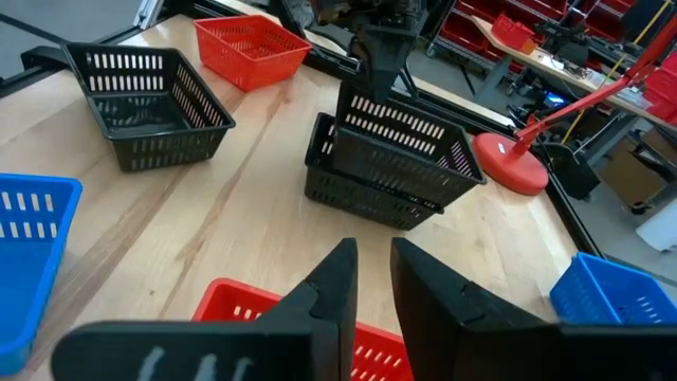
### To put the red basket seen at column 248, row 62 where the blue basket seen at column 38, row 197 is, should it go right or left in the photo?
left

### Down or up in the picture: which way must the red basket seen at column 248, row 62 go to end up at the blue basket seen at column 38, row 197?
down

### Would moving the gripper ahead by 5 cm carry its fingertips past the blue basket seen at column 38, row 197?
no

